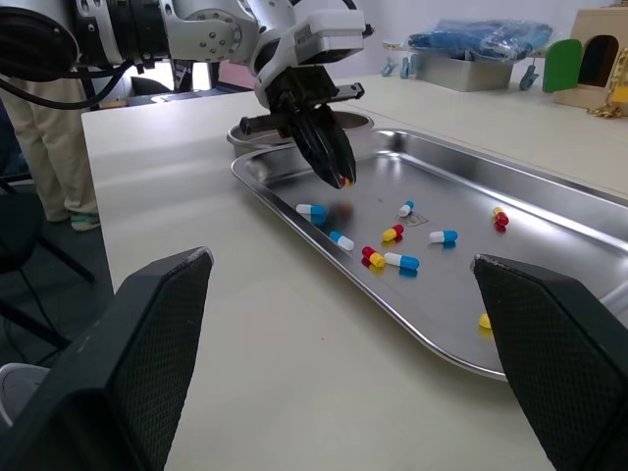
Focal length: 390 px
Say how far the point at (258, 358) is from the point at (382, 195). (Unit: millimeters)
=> The distance is about 199 millimeters.
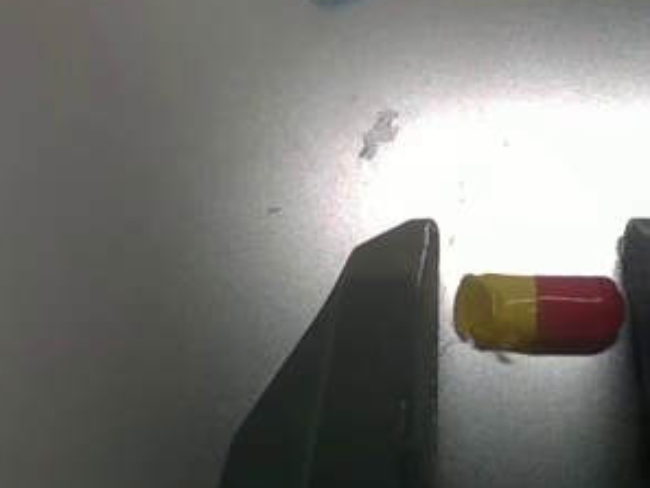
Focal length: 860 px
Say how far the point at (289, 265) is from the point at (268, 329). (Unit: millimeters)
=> The distance is about 8 millimeters.
